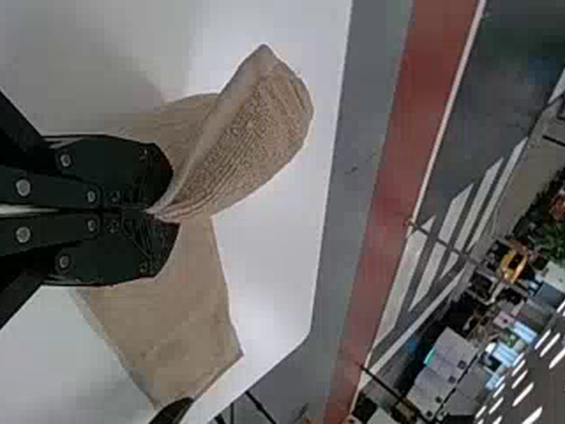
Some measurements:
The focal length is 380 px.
> Of the point at (505, 23) and the point at (255, 267), which has the smaller depth? Reply in plain English.
Of the point at (505, 23) and the point at (255, 267), the shallower in depth is the point at (255, 267).
> how much deeper in the frame is the point at (359, 288) than the point at (4, 64)
Round it. Reply in plain English.
The point at (359, 288) is more remote from the camera than the point at (4, 64) by 11 ft.
> which is nearer, the point at (542, 112) or the point at (435, 189)
Reply in plain English.
Weighing the point at (542, 112) against the point at (435, 189) for camera distance, the nearer is the point at (435, 189).
> How far back from the lens is the point at (373, 154)? Round it. Reply in plain English.
The point at (373, 154) has a depth from the camera of 8 ft.
> Please compute the straight-line distance between the point at (4, 64) and the point at (505, 23). Round it. Reply in plain English.
The actual distance between the point at (4, 64) and the point at (505, 23) is close to 12 ft.
> What is the direct line distance between the point at (435, 189) and the point at (255, 267)? Round it. Reply in plain English.
Going straight from the point at (435, 189) to the point at (255, 267) covers 12 ft.
> What's the 3D distance the point at (373, 154) to the point at (542, 112)? Round it. Reply in plain English.
From the point at (373, 154) to the point at (542, 112) it is 15 ft.
